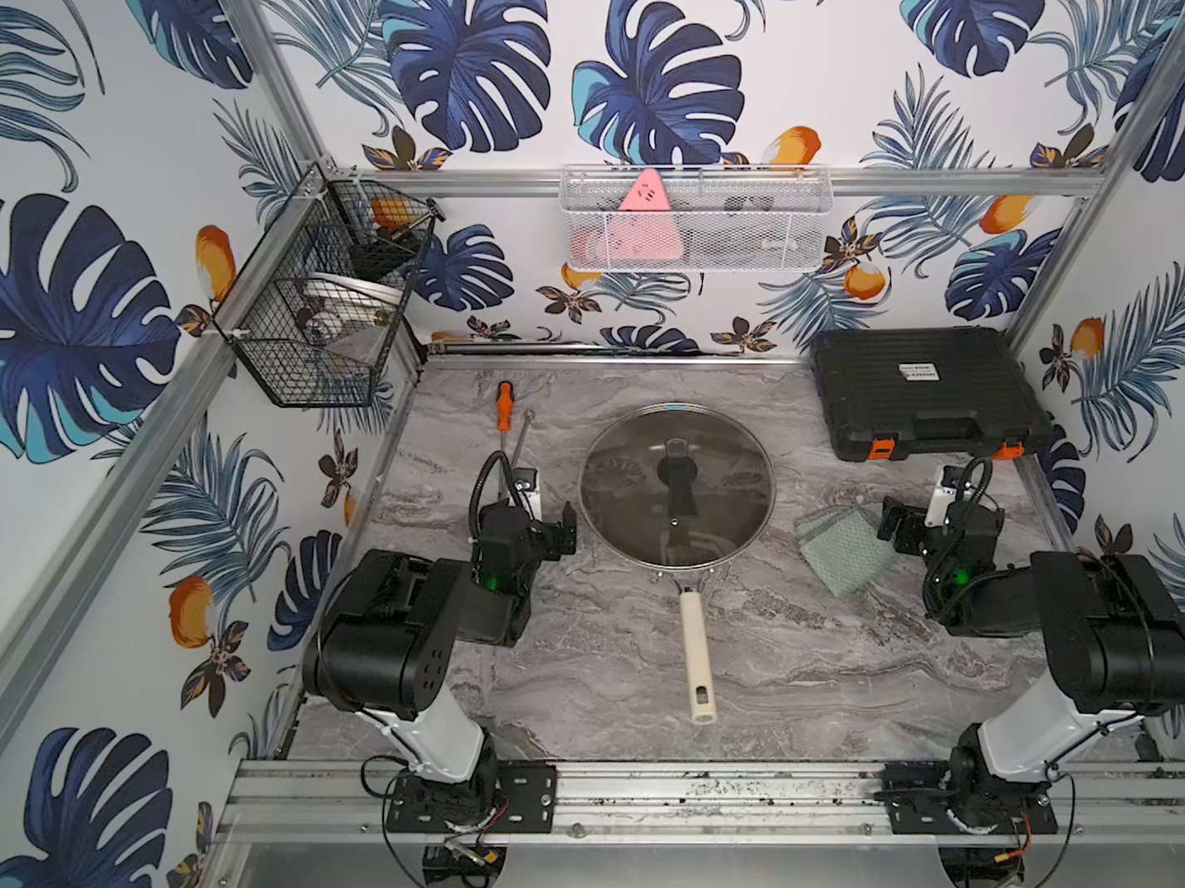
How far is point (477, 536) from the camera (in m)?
0.74
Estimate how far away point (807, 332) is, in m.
1.23
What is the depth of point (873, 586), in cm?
94.5
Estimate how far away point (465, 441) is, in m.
1.12
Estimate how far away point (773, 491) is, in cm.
94.8
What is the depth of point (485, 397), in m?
1.18
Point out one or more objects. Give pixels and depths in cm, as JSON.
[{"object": "black tool case", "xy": [942, 386], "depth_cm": 111.0}]
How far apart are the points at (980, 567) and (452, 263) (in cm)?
96.6
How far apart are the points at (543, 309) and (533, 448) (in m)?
0.28
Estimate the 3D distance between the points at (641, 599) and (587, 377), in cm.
47.5
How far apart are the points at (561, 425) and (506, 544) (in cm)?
43.4
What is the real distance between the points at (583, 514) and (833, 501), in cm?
42.2
